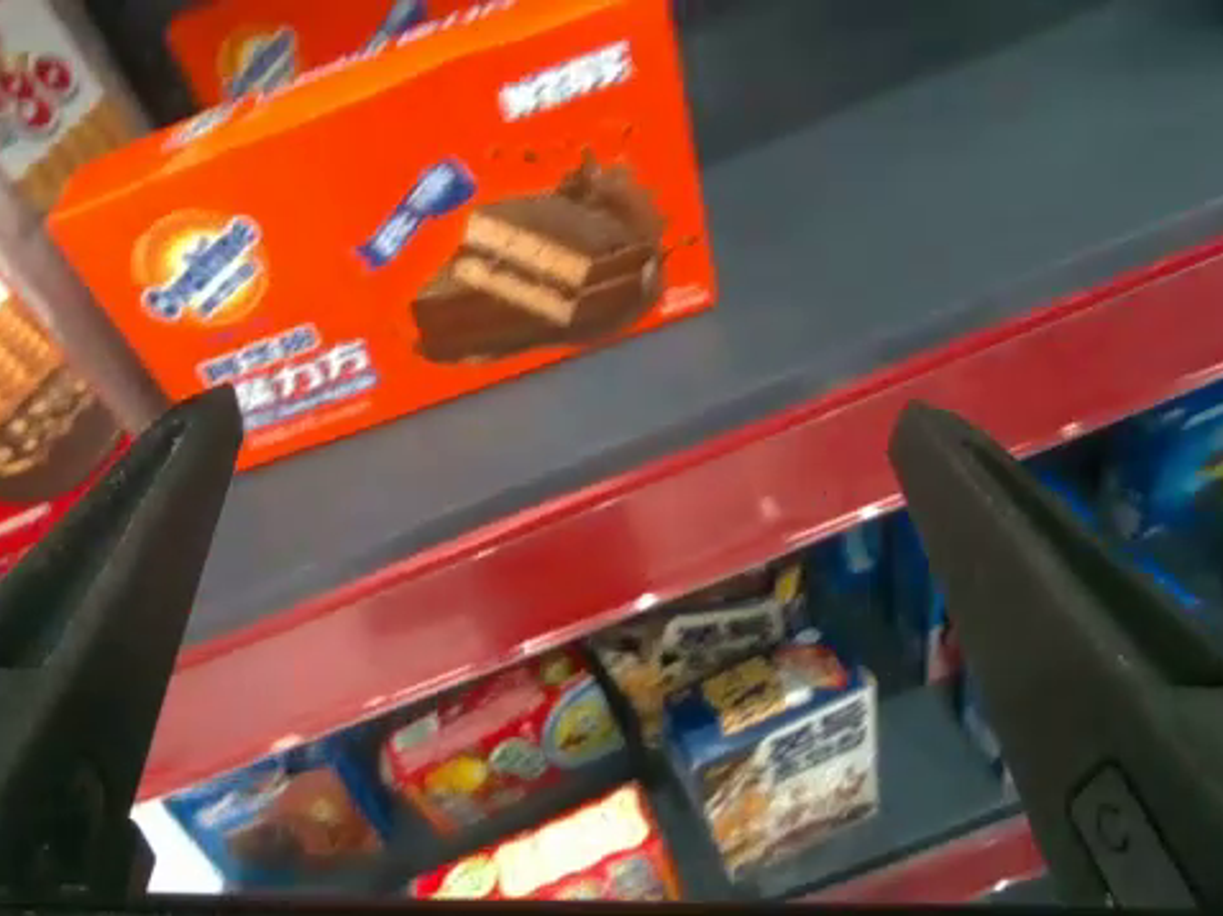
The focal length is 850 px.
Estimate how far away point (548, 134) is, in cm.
22.6
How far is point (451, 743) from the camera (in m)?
0.528
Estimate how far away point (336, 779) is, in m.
0.518
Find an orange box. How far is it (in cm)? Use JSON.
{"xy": [423, 231], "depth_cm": 24.0}
